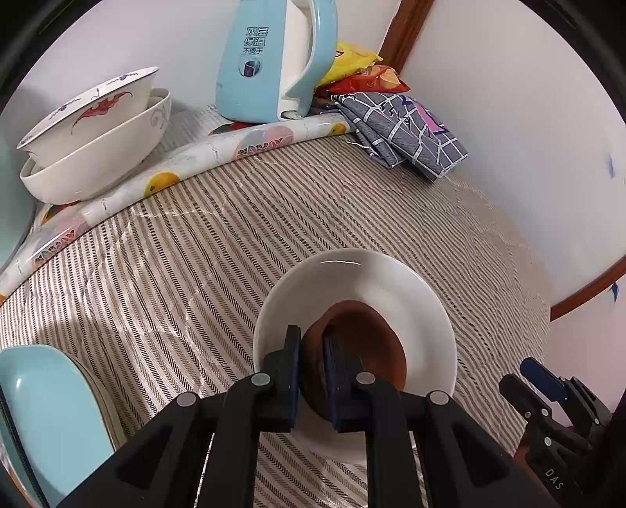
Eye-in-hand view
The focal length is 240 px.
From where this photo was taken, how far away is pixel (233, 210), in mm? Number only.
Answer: 208
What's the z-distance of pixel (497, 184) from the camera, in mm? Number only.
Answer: 442
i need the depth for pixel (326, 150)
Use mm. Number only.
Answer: 293
